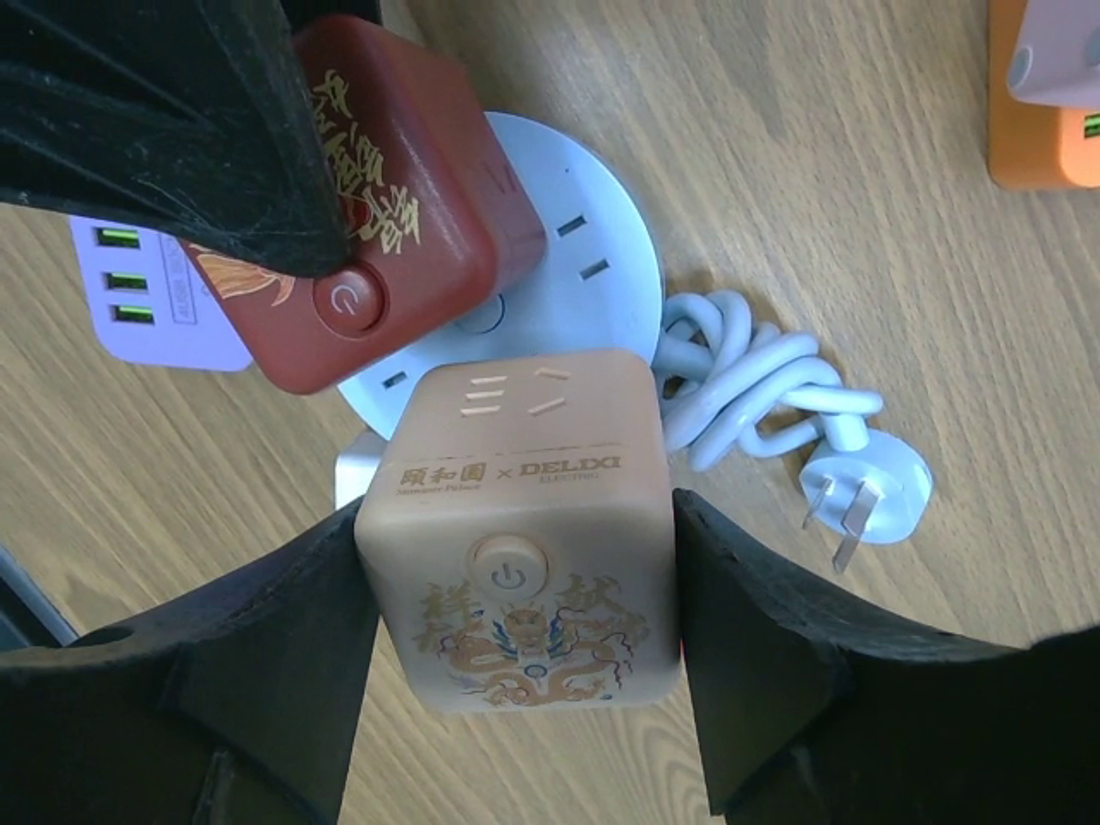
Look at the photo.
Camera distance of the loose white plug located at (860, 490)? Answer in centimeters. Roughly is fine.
20 cm
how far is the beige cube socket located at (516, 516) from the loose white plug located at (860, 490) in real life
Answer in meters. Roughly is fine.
0.13 m
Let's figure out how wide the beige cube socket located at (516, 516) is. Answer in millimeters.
54 mm
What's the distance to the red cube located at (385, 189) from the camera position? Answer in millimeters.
121 mm
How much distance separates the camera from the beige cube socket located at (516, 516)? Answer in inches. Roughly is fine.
4 in
